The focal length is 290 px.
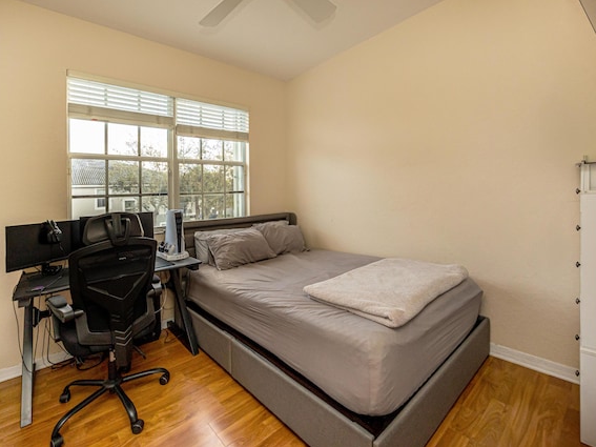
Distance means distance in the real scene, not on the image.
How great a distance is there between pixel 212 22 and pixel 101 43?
4.31 ft

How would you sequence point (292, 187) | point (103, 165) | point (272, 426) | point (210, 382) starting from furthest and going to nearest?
point (292, 187), point (103, 165), point (210, 382), point (272, 426)

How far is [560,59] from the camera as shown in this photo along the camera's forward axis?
2057mm

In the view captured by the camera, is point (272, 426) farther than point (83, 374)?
No

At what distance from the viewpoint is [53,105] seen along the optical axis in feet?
7.87

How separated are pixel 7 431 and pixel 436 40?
4.19 m

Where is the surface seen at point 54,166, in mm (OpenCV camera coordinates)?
(-2052, -477, 2428)

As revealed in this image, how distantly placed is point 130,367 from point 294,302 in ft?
5.16

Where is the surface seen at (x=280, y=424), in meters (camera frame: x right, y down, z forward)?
(-0.11, 1.20, 1.75)

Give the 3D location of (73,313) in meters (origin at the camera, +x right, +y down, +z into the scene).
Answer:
(-1.29, 0.52, 1.66)

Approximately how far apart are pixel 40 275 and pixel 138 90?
186 cm

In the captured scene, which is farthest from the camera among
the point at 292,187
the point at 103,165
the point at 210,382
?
the point at 292,187

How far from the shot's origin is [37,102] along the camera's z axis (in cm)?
233

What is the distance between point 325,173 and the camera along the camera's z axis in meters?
3.68

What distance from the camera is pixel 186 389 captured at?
208 centimetres

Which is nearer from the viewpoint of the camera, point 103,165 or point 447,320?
point 447,320

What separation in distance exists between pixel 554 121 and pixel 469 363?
5.91 feet

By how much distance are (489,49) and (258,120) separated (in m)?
2.52

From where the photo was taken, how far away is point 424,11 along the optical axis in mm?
2643

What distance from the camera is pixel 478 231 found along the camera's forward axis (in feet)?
8.11

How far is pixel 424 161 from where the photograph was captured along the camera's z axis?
276 centimetres

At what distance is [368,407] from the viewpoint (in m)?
1.31

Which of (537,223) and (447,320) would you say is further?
(537,223)
